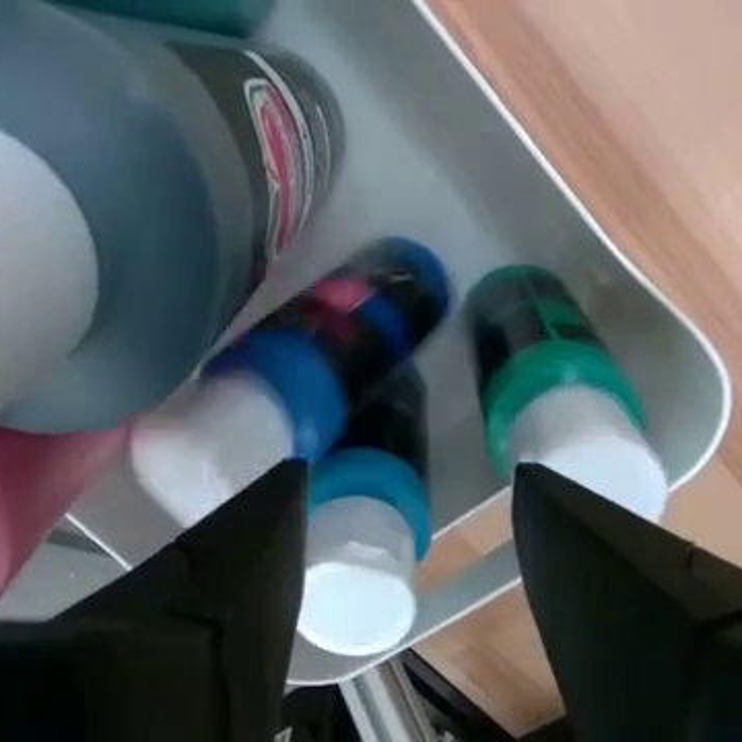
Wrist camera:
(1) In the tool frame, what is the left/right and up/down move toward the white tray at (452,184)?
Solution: Move the gripper 2.0 cm to the right and 3.9 cm up.
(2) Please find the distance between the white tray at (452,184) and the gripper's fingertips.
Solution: Around 11.6 cm, I'd say.
